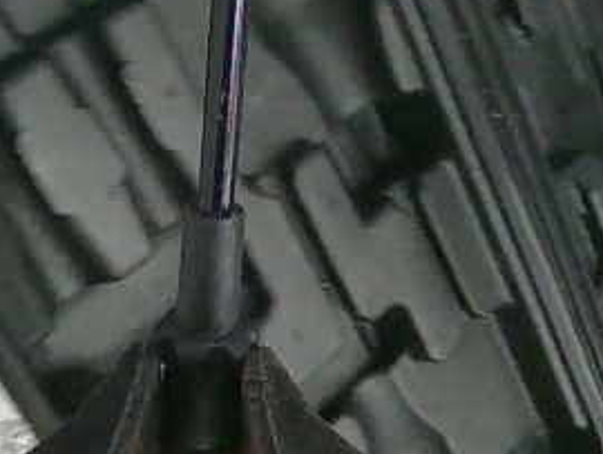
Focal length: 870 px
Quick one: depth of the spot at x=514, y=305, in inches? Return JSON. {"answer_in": 10.9}
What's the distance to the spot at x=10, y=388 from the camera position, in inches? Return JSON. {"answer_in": 7.2}
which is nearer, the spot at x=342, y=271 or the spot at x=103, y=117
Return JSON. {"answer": "spot at x=103, y=117"}
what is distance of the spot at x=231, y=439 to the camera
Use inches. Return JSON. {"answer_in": 5.4}
